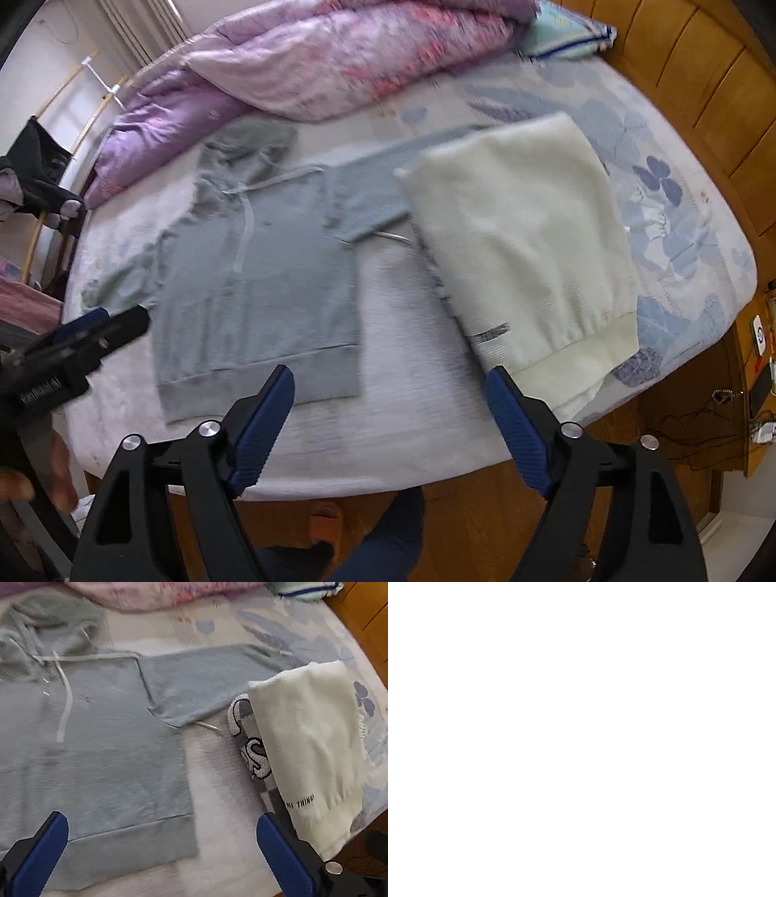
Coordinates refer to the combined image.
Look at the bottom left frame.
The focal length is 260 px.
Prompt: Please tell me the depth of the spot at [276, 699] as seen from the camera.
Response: Approx. 47.9cm

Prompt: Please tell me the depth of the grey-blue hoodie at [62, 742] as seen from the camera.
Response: Approx. 47.0cm

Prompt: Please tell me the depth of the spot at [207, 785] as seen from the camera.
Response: Approx. 54.4cm

